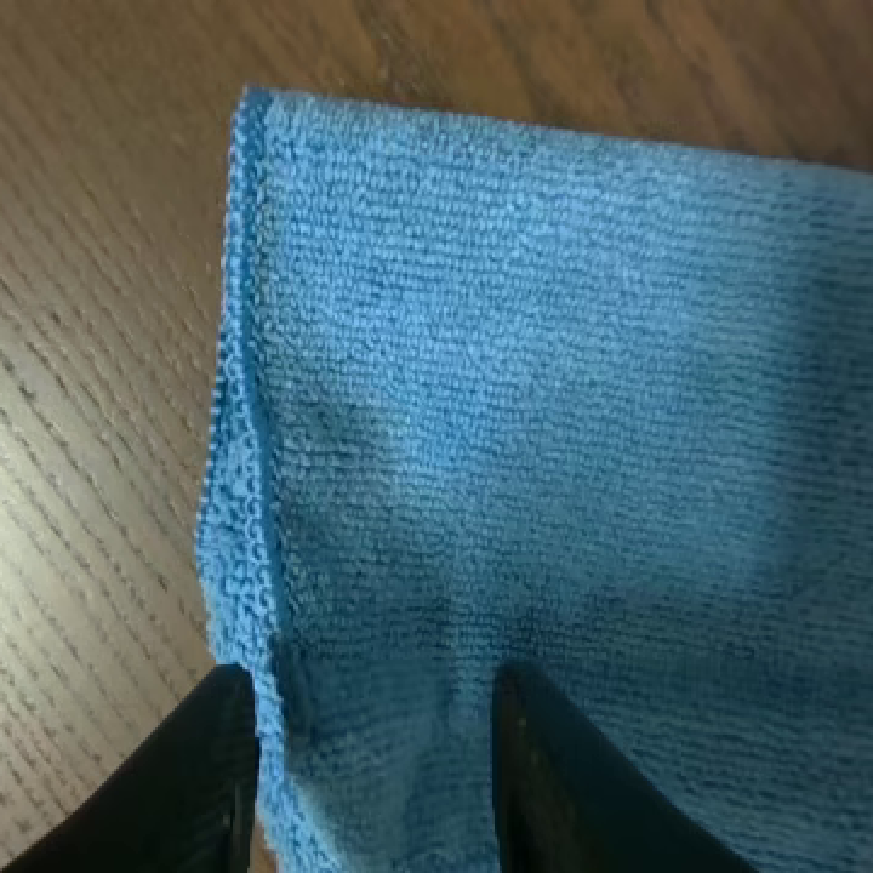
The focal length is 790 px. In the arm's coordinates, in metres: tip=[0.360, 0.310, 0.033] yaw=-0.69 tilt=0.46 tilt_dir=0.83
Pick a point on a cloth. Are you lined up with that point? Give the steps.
Cloth: pixel (680, 435)
Where the gripper would land: (359, 673)
Offset right in the image ≈ 0.046 m
Offset up in the image ≈ 0.035 m
Image right, in the arm's axes = (cos(yaw), sin(yaw)) = (cos(-0.69), sin(-0.69)) = (0.771, -0.637)
Image up, in the arm's axes = (-sin(yaw), cos(yaw)) = (0.637, 0.771)
Move = offset right × image right + offset up × image up = 0.046 × (0.771, -0.637) + 0.035 × (0.637, 0.771) = (0.058, -0.002) m
Goal = tip + move = (0.360, 0.310) + (0.058, -0.002) = (0.418, 0.308) m
Distance to move = √(0.058² + (-0.002)²) = 0.058 m
Lined up (within 0.02 m)? 0.058 ≥ 0.02, so no
